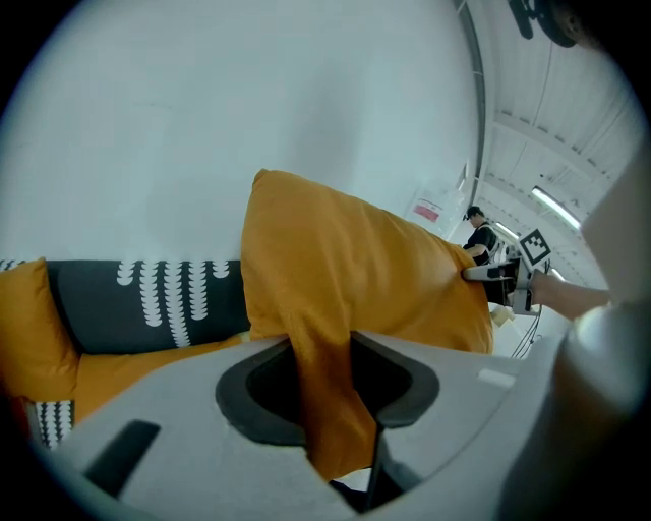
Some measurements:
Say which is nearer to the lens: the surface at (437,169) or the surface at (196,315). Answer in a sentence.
Of the surface at (437,169) and the surface at (196,315), nearest the camera position is the surface at (196,315).
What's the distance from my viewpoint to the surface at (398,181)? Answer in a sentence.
Measured from the camera, the surface at (398,181) is 0.746 meters away.
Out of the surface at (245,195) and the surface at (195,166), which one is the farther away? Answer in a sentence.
Ranking the surface at (245,195) and the surface at (195,166) by depth, the farther comes out as the surface at (245,195).
